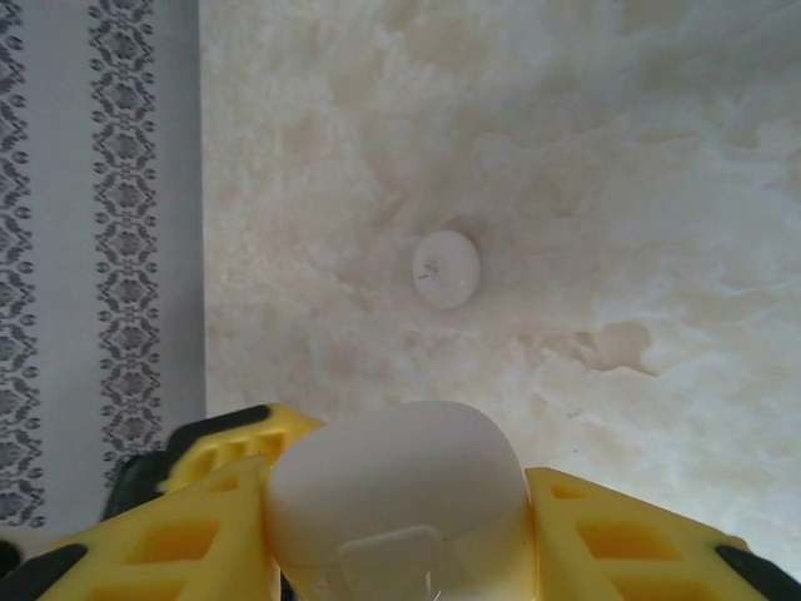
Would the round white disc go between two walls 2 centimetres apart?
(1) Yes
(2) No
-> (2)
Depth-wise, which is further back, the charging case or the round white disc?
(1) the charging case
(2) the round white disc
-> (2)
